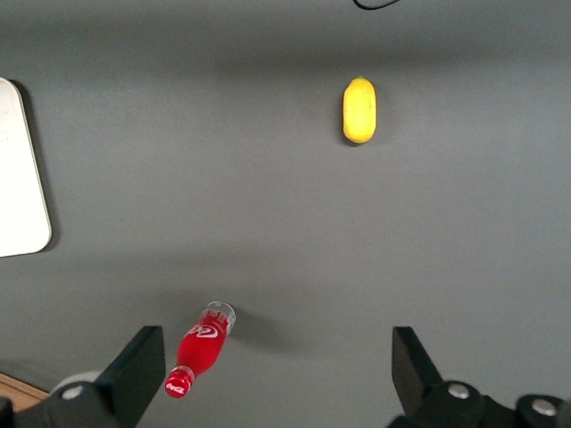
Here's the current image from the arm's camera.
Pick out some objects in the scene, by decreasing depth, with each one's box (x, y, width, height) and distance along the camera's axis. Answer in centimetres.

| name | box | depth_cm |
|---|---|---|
| yellow oblong object | [343, 77, 34, 67] | 50.6 |
| red soda bottle | [165, 301, 71, 97] | 48.8 |

